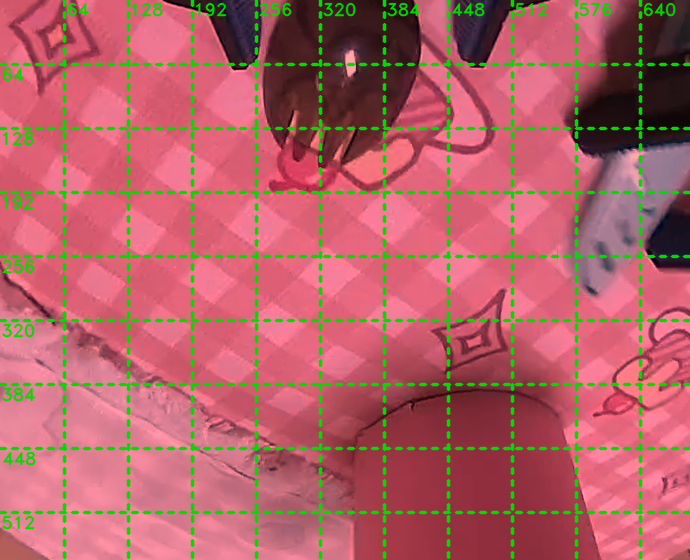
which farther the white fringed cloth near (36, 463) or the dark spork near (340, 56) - the white fringed cloth
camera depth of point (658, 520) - 0.262 m
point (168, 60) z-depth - 0.123 m
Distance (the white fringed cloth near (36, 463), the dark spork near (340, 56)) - 0.219 m
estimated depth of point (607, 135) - 0.119 m
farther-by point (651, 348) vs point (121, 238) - 0.027 m
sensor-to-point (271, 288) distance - 0.163 m
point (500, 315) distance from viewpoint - 0.168 m
